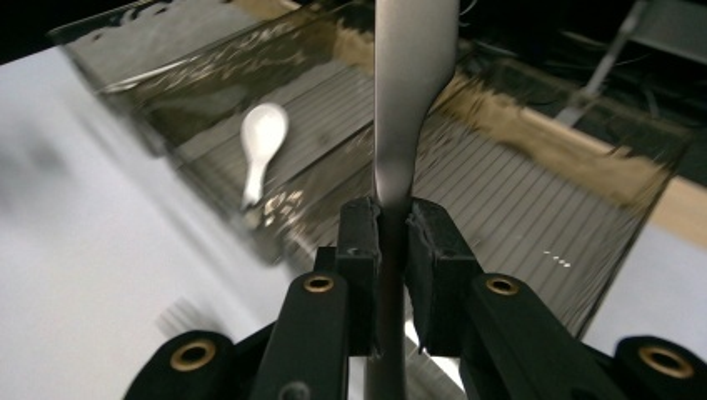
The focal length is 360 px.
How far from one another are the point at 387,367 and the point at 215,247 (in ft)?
0.76

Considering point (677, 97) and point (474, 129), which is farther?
point (677, 97)

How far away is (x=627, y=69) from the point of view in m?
1.49

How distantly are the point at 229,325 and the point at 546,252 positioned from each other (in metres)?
0.24

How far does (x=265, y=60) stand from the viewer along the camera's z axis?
0.38 m

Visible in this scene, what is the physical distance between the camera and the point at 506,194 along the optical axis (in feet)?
1.05

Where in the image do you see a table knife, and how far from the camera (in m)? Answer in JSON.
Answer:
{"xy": [409, 107], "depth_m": 0.090}

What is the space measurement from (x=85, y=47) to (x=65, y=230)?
0.691ft

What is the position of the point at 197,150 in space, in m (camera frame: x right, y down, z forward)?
(-0.155, -0.049, 0.360)

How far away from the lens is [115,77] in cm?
42.4

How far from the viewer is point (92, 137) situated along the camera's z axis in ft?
1.25

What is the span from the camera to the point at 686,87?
55.09 inches

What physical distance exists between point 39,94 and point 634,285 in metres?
0.64

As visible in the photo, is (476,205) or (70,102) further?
(70,102)

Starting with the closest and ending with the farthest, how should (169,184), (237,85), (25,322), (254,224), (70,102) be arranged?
(254,224) < (25,322) < (169,184) < (237,85) < (70,102)

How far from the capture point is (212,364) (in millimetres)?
54

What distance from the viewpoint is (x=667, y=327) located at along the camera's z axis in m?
0.25

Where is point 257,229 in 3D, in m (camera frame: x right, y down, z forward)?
(-0.064, 0.020, 0.243)
